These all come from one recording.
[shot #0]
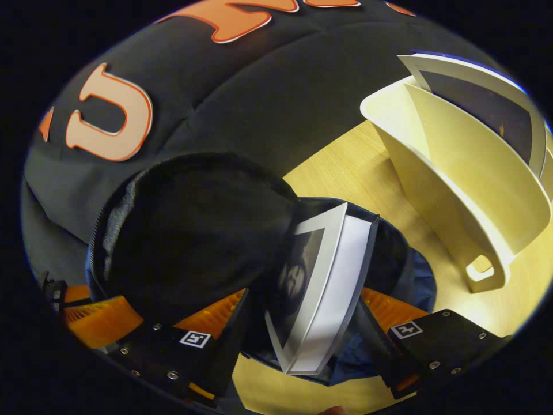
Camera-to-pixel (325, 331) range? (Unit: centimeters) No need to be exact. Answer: 9cm
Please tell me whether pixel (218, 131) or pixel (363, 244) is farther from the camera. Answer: Pixel (218, 131)
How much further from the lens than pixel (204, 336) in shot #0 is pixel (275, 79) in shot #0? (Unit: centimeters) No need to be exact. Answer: 22cm
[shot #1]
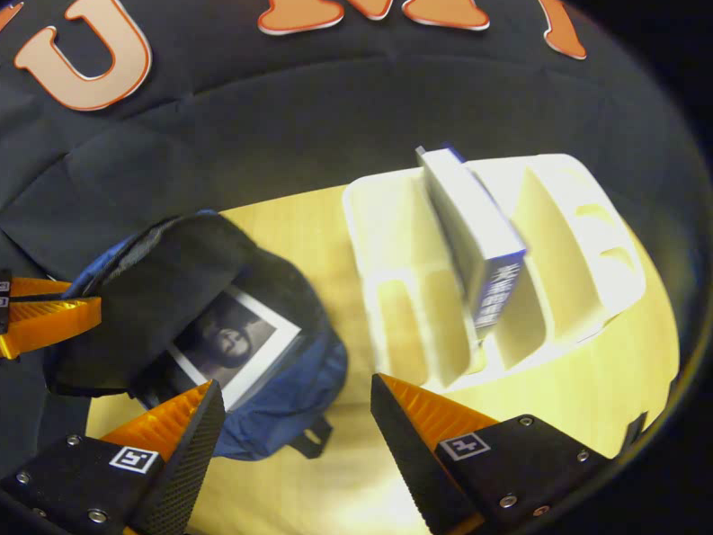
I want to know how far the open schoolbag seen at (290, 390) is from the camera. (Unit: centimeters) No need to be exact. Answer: 30cm
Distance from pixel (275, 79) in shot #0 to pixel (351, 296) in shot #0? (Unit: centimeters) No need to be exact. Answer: 40cm
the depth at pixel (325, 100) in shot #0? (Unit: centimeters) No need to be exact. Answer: 34cm
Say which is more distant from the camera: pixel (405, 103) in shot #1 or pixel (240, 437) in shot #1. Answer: Pixel (405, 103) in shot #1
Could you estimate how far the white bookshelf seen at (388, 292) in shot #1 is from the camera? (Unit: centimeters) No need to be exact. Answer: 44cm
